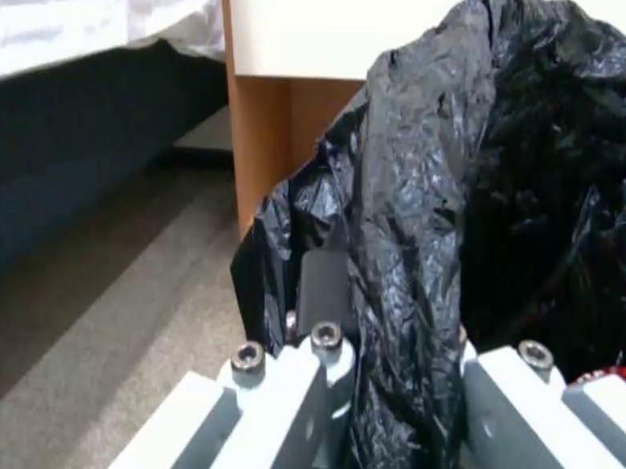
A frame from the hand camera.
Report the depth value at the point at column 374, row 28. [inches] Write numbers in words.
twenty-three inches
Distance of the point at column 61, row 125 from the lens? [inches] Write numbers in words.
eighteen inches
What is the depth value of the point at column 402, row 329? [inches] Write numbers in words.
four inches
Give me the depth of the point at column 267, row 155. [inches] Write numbers in words.
thirty-three inches
depth from camera for the point at column 83, row 375
[inches] Write numbers in words.
twenty-two inches
From where this photo was taken, how far away is the point at column 488, row 10? [inches] Write numbers in words.
six inches
How much distance separates the camera from the point at column 235, row 156? [inches] Write numbers in words.
twenty-eight inches
Distance of the point at column 83, row 375 relative to the point at column 61, row 125? [inches] Write numbers in words.
eleven inches
